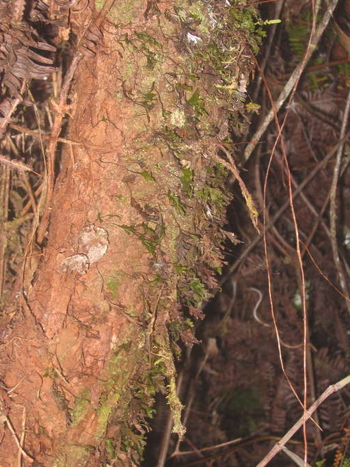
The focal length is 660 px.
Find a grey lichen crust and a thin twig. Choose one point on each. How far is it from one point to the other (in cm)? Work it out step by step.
Grey lichen crust: pixel (87, 249), depth: about 52.3 cm
Thin twig: pixel (42, 135), depth: about 57.0 cm
Gap across the image: about 10.7 cm
Depth gap = 57.0 - 52.3 = 4.7 cm
Distance = sqrt(gap across the image^2 + depth gap^2) = sqrt(10.7^2 + 4.7^2) = 11.7 cm
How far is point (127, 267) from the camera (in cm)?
52.6
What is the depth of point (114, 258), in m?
0.523
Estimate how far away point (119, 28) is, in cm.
52.1
